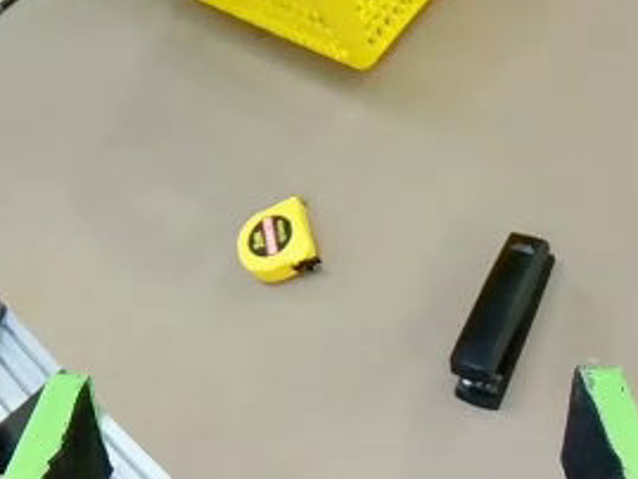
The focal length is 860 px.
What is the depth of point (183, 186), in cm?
75.6
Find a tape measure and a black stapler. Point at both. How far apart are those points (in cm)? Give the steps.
Tape measure: pixel (278, 247), depth ≈ 65.9 cm
Black stapler: pixel (489, 347), depth ≈ 54.1 cm
Offset across the image ≈ 15.1 cm
Depth offset = 65.9 - 54.1 = 11.8 cm
Total distance = √(offset across the image² + depth offset²) = √(15.1² + 11.8²) = 19.2 cm
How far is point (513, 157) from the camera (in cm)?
66.1
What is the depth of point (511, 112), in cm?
68.8
